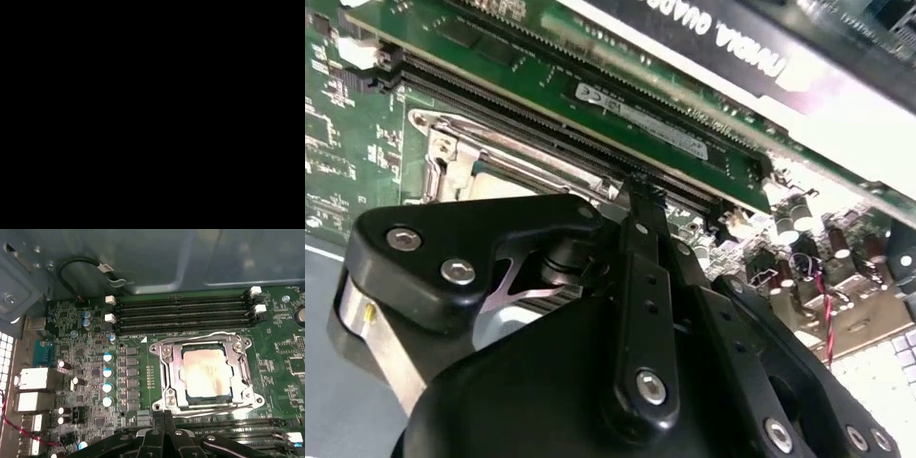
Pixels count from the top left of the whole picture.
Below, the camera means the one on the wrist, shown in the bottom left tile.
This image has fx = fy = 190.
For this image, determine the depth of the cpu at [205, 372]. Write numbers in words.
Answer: seven inches
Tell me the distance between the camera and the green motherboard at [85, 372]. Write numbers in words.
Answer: seven inches
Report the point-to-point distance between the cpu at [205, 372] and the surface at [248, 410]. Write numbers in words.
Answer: two inches
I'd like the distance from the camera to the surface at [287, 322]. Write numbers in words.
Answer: eight inches
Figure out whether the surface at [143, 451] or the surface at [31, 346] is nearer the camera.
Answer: the surface at [143, 451]
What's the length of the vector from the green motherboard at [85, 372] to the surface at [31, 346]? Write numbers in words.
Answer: two inches
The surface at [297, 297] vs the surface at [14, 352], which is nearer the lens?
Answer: the surface at [14, 352]
